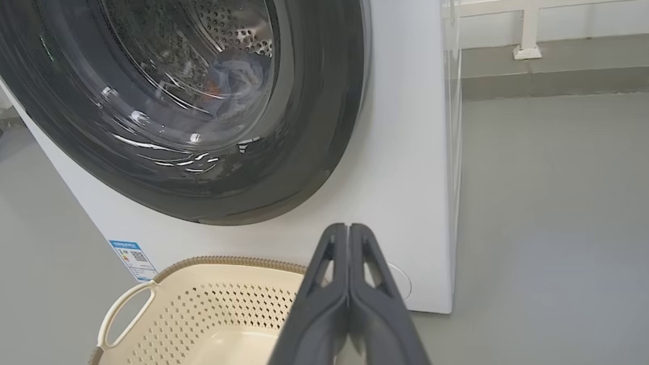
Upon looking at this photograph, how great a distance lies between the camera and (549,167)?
77.8 centimetres

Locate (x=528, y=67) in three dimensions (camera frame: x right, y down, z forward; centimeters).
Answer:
(54.7, -30.7, 100.9)

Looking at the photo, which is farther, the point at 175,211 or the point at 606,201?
the point at 606,201

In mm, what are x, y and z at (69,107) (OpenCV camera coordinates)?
(-318, -94, 488)

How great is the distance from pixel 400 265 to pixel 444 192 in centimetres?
13.0

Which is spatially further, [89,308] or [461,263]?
[89,308]

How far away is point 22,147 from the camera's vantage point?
1.49 m

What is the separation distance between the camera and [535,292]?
561 millimetres

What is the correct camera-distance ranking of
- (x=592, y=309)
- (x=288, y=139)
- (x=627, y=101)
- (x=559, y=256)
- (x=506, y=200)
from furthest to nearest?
(x=627, y=101) → (x=506, y=200) → (x=559, y=256) → (x=592, y=309) → (x=288, y=139)

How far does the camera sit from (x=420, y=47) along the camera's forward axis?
340 mm

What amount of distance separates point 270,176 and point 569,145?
0.72 meters

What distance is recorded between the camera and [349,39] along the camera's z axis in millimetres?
315

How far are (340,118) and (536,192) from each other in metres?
0.55

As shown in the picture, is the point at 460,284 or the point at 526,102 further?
the point at 526,102

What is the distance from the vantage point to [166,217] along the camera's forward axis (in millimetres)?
591

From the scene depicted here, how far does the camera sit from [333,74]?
337 mm

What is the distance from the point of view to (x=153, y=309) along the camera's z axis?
1.842 feet

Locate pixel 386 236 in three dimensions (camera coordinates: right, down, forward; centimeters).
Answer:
(7.7, 6.7, 48.0)

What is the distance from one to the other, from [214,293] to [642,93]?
1109mm

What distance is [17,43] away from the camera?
1.478ft

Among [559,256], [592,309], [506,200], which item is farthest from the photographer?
[506,200]

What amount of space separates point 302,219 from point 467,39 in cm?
88.2

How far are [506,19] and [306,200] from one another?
0.95 meters
